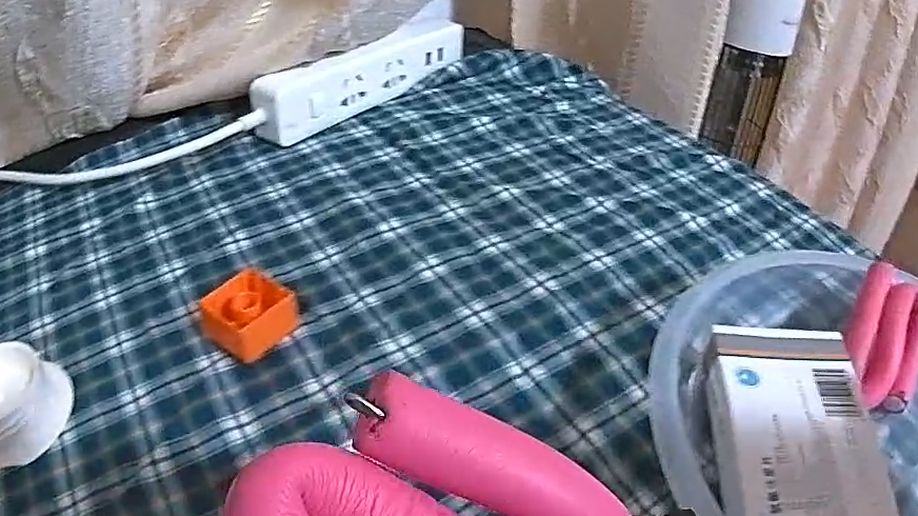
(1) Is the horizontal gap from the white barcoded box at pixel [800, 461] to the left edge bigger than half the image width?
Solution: Yes.
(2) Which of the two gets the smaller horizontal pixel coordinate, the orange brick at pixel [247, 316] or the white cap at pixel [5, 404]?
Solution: The white cap.
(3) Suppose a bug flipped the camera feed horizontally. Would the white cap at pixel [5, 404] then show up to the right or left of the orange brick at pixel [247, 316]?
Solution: Right.
